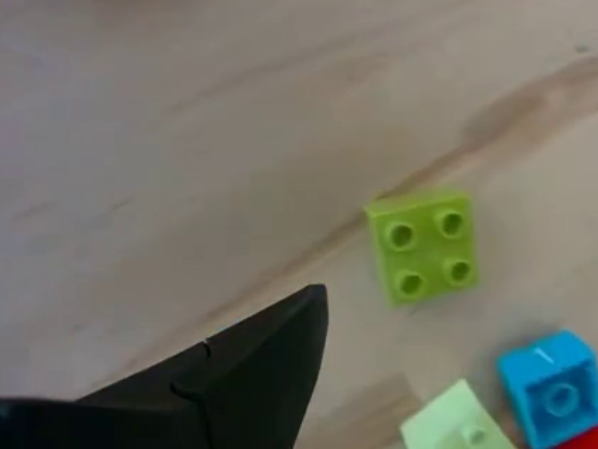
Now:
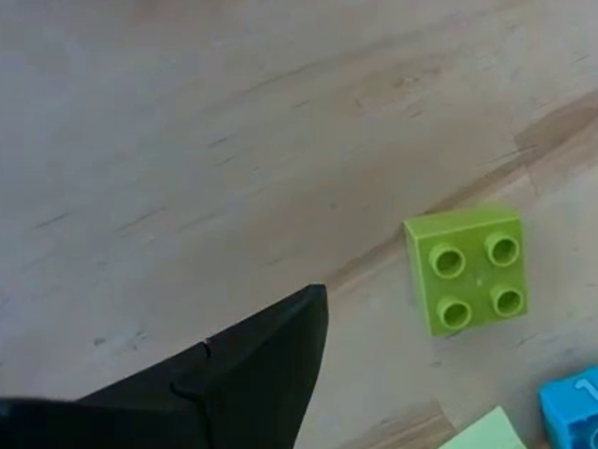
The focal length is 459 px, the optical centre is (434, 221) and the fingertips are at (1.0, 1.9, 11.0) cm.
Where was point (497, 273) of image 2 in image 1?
[447, 245]
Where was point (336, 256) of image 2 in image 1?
[301, 237]
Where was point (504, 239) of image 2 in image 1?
[451, 213]
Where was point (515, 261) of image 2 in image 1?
[463, 235]
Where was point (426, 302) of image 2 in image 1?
[384, 275]
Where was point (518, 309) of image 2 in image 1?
[469, 279]
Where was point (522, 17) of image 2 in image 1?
[462, 16]
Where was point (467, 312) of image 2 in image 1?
[422, 283]
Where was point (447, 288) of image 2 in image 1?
[403, 261]
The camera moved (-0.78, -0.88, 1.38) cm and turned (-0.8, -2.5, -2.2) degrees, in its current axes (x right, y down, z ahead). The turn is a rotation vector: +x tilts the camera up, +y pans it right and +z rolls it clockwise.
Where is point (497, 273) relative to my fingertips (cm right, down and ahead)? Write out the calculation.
Same point in image 1: (447, 245)
Lens distortion: small
Without the rotation = (447, 245) rotated by (0.8, 2.5, 2.2) degrees = (466, 239)
Parallax in y = 239 - 273 = -34 px
Pixels from centre = 239 - 221 = 18 px
Depth = (focal length * move down - pixels from centre * move ahead) / parallax = (459 * (-0.88) - 18 * 1.38) / (-34) = (-403.92 - 24.84) / (-34) = -428.76 / (-34) = 12.6 cm
Right of the camera = (x - centre x) * depth / focal length = (497 - 434) * 12.6 / 459 = 1.7 cm
Down from the camera = (y - centre y) * depth / focal length = (273 - 221) * 12.6 / 459 = 1.4 cm
From the fingertips = (right, down, depth) - fingertips = (1.7, 1.4, 12.6) - (1.0, 1.9, 11.0) = (0.7, -0.5, 1.6) cm
Is that point where the fingertips would close? no
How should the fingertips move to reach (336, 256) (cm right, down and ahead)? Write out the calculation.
Same point in image 1: (301, 237)
Lens distortion: small
Without the rotation = (301, 237) rotated by (0.8, 2.5, 2.2) degrees = (322, 226)
Parallax in y = 226 - 256 = -30 px
Pixels from centre = 226 - 221 = 5 px
Depth = (focal length * move down - pixels from centre * move ahead) / parallax = (459 * (-0.88) - 5 * 1.38) / (-30) = (-403.92 - 6.9) / (-30) = -410.82 / (-30) = 13.7 cm
Right of the camera = (x - centre x) * depth / focal length = (336 - 434) * 13.7 / 459 = -2.9 cm
Down from the camera = (y - centre y) * depth / focal length = (256 - 221) * 13.7 / 459 = 1.0 cm
From the fingertips = (right, down, depth) - fingertips = (-2.9, 1.0, 13.7) - (1.0, 1.9, 11.0) = (-3.9, -0.9, 2.7) cm
Is that point where the fingertips would close? no
